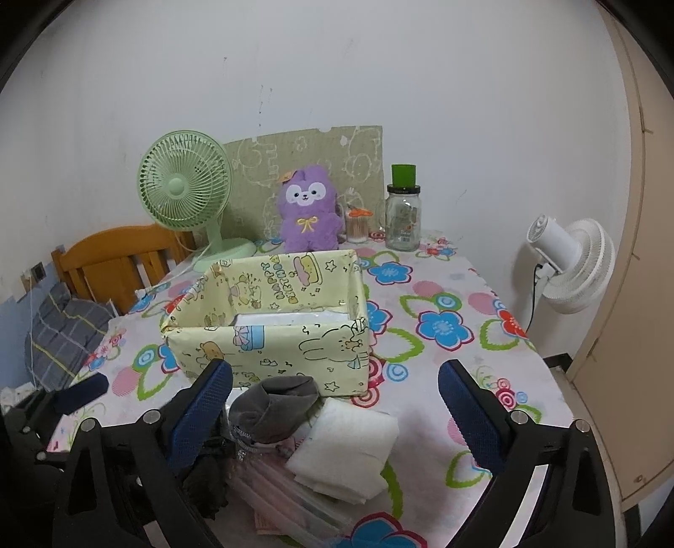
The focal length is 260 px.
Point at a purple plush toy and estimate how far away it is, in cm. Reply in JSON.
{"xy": [310, 210], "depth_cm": 53.8}
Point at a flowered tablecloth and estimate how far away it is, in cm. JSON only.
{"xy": [442, 324], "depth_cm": 33.4}
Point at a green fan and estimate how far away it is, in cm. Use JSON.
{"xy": [185, 189], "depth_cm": 41.1}
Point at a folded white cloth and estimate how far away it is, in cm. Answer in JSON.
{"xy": [344, 447], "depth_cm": 17.7}
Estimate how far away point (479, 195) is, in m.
0.603
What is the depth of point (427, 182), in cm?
60.1
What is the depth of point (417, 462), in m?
0.178
